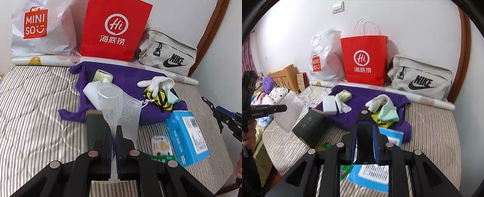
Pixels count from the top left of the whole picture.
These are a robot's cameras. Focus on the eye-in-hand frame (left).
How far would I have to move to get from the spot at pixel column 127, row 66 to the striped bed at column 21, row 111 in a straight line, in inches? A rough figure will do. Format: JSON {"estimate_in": 15}
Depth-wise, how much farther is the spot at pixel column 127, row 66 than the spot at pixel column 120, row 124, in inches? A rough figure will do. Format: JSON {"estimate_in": 12}
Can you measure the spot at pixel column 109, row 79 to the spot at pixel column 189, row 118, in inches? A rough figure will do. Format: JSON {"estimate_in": 10}
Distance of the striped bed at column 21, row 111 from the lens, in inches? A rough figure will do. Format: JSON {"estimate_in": 9}
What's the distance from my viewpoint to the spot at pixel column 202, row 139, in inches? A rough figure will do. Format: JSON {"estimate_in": 11}
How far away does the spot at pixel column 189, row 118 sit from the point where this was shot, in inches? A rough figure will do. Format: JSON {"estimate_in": 12}
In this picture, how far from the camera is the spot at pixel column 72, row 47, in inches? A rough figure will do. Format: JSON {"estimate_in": 16}
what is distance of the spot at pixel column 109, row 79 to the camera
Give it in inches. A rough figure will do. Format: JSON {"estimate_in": 14}
